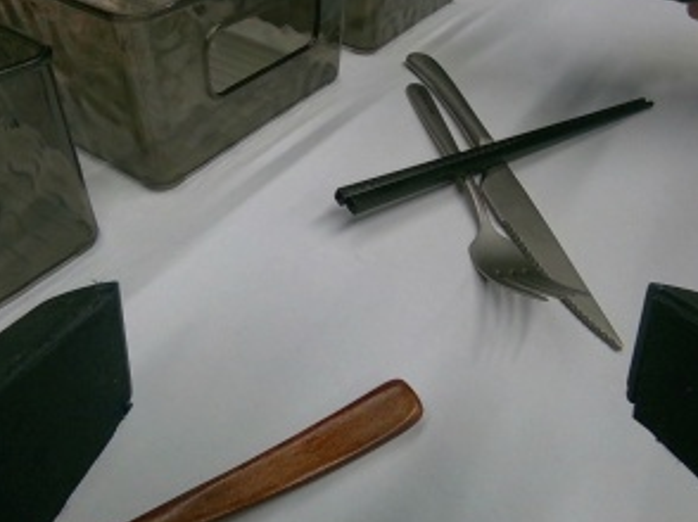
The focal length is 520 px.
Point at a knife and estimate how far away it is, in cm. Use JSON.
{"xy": [518, 217], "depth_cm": 23.5}
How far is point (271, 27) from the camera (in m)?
0.323
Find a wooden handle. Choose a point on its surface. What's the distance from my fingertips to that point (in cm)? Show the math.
Where the fingertips would meet: pixel (376, 300), depth ≈ 11.4 cm
Wooden handle: pixel (376, 418), depth ≈ 16.0 cm
Ahead = object depth - fingertip depth = 16.0 - 11.4 = 4.6 cm
Right of the fingertips ≈ 0.4 cm
Down from the fingertips ≈ 4.0 cm
Total distance = √(ahead² + right² + down²) = √(4.6² + 0.4² + 4.0²) = 6.1 cm
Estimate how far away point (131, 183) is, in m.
0.233
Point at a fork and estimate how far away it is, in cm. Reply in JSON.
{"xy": [502, 262], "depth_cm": 21.6}
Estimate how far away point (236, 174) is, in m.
0.244
